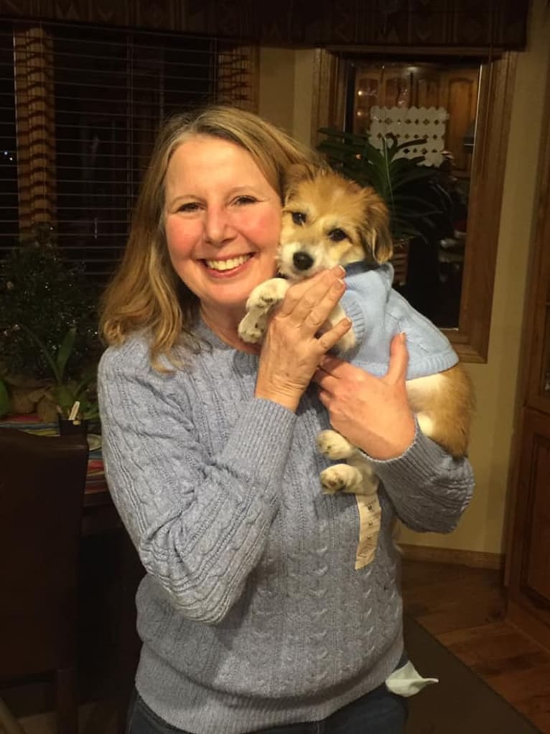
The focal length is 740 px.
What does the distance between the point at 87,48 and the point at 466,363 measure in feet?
7.16

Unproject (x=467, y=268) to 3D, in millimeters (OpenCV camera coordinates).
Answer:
(892, -457, 3416)

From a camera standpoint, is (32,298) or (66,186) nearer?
(32,298)

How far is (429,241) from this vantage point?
345 cm

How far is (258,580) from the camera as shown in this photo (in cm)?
107

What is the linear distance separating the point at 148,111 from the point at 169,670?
276 centimetres

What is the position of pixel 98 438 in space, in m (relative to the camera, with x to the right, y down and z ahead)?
(-0.56, 0.22, 2.31)

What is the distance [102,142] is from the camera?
330cm

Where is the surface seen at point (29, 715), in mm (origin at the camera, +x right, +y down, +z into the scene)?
(-815, 1153, 2438)

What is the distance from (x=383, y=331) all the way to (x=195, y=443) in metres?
0.39

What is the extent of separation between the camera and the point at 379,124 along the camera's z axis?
3346 mm

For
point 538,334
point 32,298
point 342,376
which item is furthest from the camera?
point 538,334

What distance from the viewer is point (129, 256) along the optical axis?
4.18ft

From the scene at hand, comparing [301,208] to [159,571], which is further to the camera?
[301,208]

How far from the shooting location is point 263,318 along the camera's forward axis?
114cm

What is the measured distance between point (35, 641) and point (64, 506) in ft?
1.35

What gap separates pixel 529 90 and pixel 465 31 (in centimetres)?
37

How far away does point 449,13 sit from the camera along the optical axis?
3.08 m

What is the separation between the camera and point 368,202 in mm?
1409

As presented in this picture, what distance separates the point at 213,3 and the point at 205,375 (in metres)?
2.49

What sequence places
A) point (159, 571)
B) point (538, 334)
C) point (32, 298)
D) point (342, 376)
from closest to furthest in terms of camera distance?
1. point (159, 571)
2. point (342, 376)
3. point (32, 298)
4. point (538, 334)

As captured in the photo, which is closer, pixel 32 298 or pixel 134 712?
pixel 134 712

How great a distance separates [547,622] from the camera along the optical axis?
9.68 ft
